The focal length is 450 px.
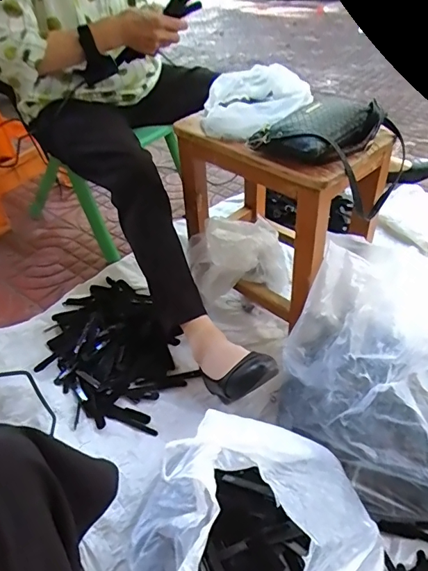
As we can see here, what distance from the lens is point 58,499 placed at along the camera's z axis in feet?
1.073

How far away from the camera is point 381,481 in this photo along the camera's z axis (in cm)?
64.1

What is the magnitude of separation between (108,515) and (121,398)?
20.5cm

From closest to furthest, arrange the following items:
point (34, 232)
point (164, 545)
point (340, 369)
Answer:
point (164, 545) → point (340, 369) → point (34, 232)

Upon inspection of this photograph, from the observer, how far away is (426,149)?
139.1cm

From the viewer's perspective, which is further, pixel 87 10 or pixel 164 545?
pixel 87 10

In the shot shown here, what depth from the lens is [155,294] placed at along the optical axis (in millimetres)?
911

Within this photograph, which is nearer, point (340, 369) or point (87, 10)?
point (340, 369)

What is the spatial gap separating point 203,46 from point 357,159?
5.815 feet

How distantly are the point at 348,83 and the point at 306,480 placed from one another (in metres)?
1.658

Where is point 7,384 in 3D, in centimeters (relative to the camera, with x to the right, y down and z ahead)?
(-38.6, 18.5, 84.2)

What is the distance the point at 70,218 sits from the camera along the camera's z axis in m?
1.277

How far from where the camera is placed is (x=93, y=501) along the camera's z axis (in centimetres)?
46.2

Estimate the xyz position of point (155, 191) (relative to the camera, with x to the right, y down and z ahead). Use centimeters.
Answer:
(-10.5, -17.0, 81.6)

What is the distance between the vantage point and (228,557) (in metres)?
0.534

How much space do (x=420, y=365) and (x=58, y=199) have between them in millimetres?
1091

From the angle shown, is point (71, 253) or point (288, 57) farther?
point (288, 57)

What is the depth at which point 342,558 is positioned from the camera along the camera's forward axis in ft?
1.661

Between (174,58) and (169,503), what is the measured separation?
1974 millimetres

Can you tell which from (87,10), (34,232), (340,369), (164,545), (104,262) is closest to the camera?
(164,545)

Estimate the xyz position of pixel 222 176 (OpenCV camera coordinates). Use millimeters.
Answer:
(26, -328, 1360)

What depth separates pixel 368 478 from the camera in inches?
25.21

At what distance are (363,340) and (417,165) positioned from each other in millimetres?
719
